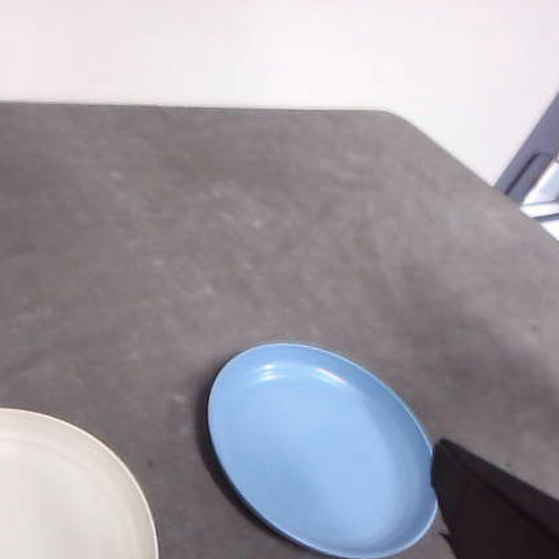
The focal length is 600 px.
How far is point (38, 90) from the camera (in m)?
0.754
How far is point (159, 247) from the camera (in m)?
0.645
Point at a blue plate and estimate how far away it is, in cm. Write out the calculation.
Pixel: (325, 453)
Edges: (231, 359), (414, 542)
Size in pixels = sqrt((414 - 231)**2 + (542 - 359)**2) = 259 px
Physical size ~ 20.0 cm
Depth = focal length * physical size / size in pixels = 600 * 20.0 / 259 = 46.3 cm
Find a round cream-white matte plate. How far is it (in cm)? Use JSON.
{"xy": [65, 551], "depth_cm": 38.2}
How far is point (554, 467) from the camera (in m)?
0.595
